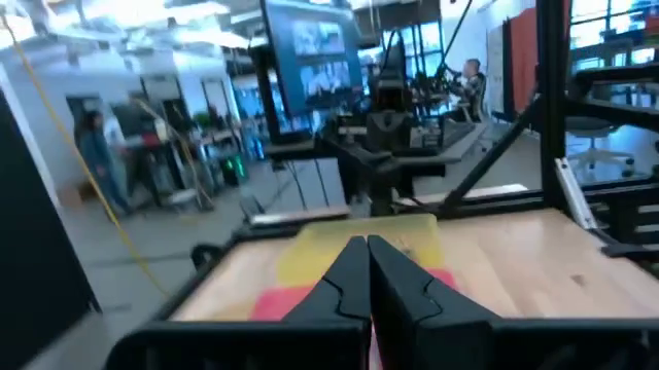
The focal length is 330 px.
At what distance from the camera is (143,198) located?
4377 mm

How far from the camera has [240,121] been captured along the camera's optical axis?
5.01 m

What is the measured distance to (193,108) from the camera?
482.4 cm

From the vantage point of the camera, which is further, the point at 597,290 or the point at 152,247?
the point at 152,247

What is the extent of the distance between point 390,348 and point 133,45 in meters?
5.59

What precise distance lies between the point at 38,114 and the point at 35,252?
10.780ft

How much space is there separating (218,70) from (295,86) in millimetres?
4219

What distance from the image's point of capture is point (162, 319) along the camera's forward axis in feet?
1.82

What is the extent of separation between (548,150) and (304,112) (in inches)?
32.87

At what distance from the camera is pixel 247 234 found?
0.83 metres

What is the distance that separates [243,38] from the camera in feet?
16.15

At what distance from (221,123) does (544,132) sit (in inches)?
191.77

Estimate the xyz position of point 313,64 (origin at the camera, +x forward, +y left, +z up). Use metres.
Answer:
(1.327, 0.074, 0.496)

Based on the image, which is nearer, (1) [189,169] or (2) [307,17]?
(2) [307,17]

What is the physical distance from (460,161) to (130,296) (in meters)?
2.47

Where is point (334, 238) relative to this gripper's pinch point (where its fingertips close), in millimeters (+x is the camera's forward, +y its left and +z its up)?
(549, 6, -81)

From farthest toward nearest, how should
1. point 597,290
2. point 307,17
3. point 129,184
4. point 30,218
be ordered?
1. point 129,184
2. point 30,218
3. point 307,17
4. point 597,290

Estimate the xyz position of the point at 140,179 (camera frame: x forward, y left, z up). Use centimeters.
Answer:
(431.9, 249.8, 12.0)

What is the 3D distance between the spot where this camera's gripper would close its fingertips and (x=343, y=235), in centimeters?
55.2

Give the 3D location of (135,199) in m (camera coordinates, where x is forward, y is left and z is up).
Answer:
(4.348, 2.583, -0.150)

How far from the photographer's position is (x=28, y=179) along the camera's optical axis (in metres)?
1.94

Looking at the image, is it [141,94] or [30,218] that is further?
[141,94]

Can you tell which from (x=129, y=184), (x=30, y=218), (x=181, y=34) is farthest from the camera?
(x=181, y=34)

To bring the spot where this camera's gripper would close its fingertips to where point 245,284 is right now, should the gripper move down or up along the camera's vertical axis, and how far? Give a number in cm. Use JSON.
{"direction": "down", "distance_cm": 16.2}

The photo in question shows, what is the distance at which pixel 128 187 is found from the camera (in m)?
4.29

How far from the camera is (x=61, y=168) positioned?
14.405 feet

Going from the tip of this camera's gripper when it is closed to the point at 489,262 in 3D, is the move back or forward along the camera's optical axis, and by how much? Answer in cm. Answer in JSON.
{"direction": "forward", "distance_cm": 43.8}
